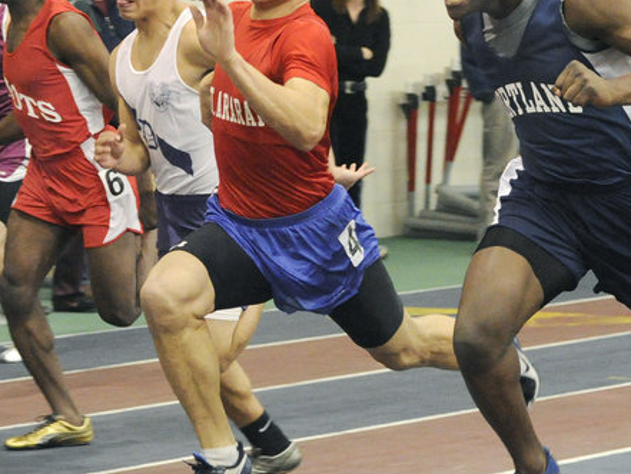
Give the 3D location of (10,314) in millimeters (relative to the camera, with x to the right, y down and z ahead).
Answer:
(-1216, 308, 7506)

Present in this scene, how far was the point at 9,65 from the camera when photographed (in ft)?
25.3

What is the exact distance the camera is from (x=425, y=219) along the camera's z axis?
48.5ft

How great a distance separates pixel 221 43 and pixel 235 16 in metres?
0.95

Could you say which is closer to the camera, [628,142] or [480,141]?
[628,142]

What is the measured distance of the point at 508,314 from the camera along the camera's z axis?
5.44 m

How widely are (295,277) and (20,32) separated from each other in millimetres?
2239

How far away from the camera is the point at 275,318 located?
1108 cm

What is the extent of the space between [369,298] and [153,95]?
1.15 meters

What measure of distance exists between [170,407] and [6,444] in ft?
3.39

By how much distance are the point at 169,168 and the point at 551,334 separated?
3.91 metres

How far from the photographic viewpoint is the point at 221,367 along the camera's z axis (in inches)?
254

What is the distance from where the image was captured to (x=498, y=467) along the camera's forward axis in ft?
23.1

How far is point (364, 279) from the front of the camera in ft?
20.6

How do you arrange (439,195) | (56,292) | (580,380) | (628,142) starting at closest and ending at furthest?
(628,142), (580,380), (56,292), (439,195)

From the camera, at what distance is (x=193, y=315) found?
5866 mm

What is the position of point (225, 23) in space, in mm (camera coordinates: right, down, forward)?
(-262, -620, 5464)

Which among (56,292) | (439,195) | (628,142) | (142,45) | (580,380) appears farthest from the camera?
(439,195)

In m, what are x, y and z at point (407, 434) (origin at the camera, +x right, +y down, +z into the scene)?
(0.38, 0.81, 7.74)

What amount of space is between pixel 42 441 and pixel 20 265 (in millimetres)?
716

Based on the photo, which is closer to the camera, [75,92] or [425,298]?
[75,92]

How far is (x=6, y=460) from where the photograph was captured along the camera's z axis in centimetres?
744

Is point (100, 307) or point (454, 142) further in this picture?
point (454, 142)
